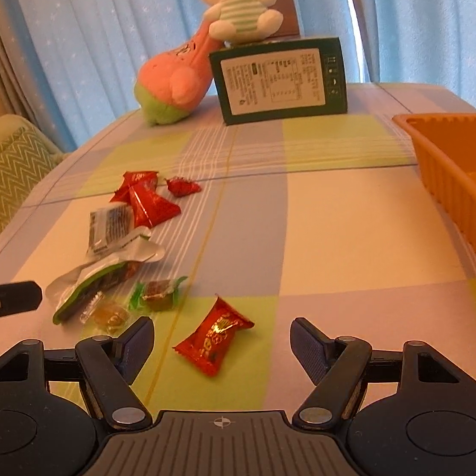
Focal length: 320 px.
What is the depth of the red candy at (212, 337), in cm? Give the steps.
Physical span ≈ 4.4 cm
Edges: (192, 364), (235, 309)
Span in pixels = √((235 − 192)² + (364 − 309)²) = 70 px
Distance = focal length × physical span / span in pixels = 320 × 4.4 / 70 = 20.1 cm
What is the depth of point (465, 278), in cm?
18.5
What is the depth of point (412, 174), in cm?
29.5
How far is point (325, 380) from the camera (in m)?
0.07
